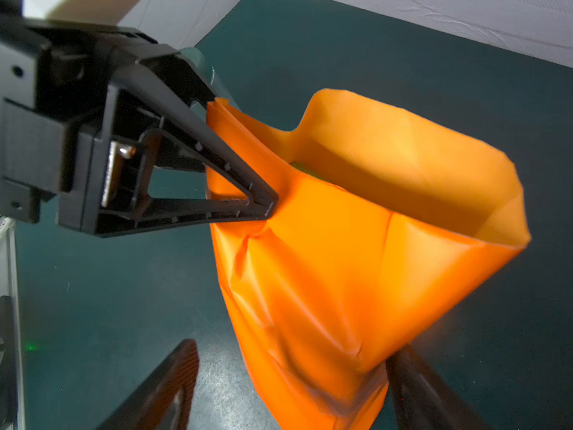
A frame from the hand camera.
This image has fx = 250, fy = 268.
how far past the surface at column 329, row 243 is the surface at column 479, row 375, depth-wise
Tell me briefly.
By about 7.6 centimeters.
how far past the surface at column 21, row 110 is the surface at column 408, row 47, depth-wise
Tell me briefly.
By about 26.9 centimeters.
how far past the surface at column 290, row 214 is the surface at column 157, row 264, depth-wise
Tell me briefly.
By about 21.0 centimeters.
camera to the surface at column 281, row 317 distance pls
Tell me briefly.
I'd say 11.8 centimeters.
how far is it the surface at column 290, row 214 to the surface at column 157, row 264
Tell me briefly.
Looks like 28.7 centimeters.
